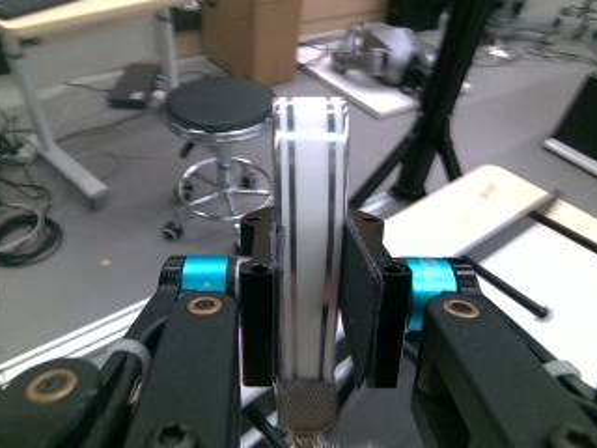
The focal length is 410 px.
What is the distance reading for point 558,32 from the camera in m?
3.109

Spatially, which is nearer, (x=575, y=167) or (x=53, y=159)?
(x=53, y=159)

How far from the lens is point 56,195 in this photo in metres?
1.399

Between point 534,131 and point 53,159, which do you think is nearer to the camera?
point 53,159

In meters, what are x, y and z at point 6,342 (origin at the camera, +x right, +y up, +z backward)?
(-0.753, -0.306, -0.985)

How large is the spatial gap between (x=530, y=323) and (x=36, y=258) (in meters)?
1.288

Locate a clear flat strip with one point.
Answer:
(308,187)

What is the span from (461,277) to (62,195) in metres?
1.594

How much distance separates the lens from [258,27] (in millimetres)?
1998

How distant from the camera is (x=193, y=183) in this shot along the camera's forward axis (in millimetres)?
1422

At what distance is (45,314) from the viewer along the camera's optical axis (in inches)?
41.63

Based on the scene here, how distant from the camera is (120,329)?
1042 mm

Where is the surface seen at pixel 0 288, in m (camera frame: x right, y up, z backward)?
(-0.856, -0.185, -1.097)

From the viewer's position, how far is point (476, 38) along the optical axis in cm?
116.2

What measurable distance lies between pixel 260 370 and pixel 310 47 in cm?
270.3

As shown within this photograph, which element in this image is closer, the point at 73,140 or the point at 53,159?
the point at 53,159

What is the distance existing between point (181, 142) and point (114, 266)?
70.8 cm

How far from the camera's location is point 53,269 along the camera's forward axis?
1163mm
